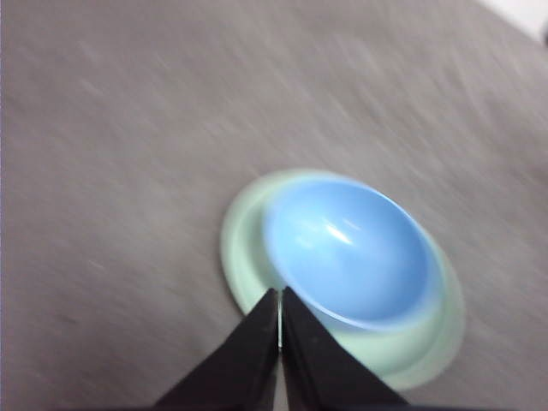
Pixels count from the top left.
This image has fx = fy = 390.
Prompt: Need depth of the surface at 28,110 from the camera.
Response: 40.4 centimeters

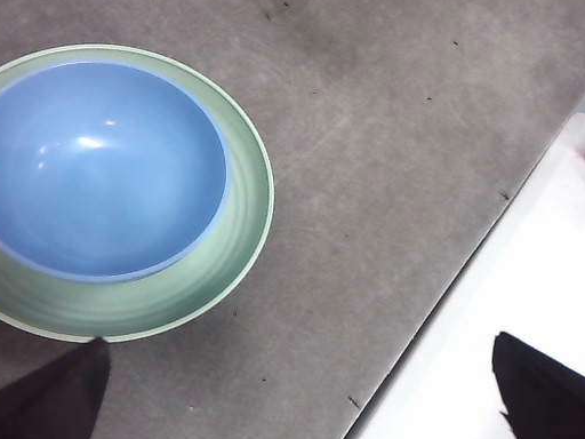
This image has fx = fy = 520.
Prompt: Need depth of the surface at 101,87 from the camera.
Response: 31.8 centimeters

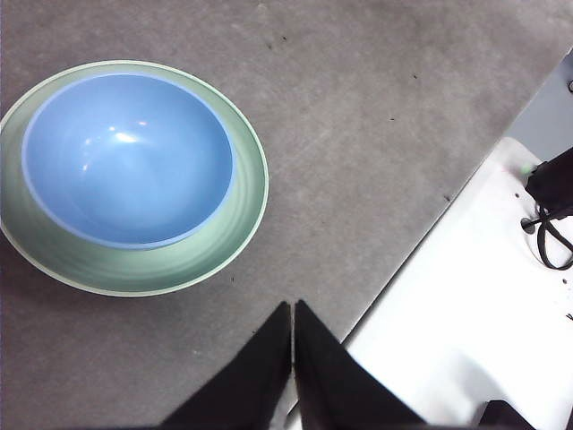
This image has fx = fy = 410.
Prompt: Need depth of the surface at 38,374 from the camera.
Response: 26.2 centimeters

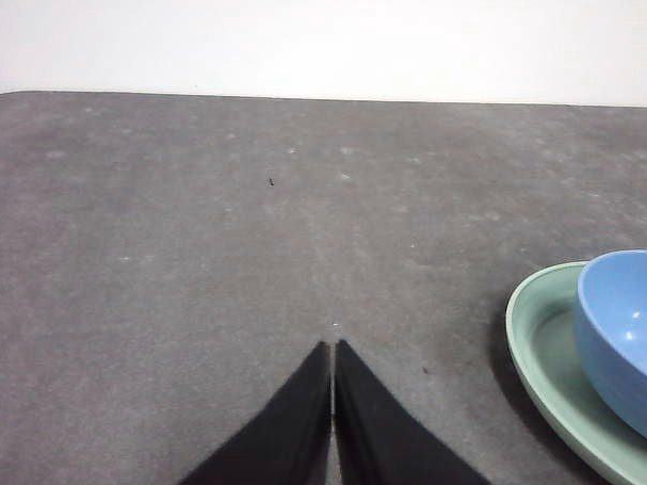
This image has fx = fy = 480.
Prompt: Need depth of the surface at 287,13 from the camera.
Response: 64.8 centimeters

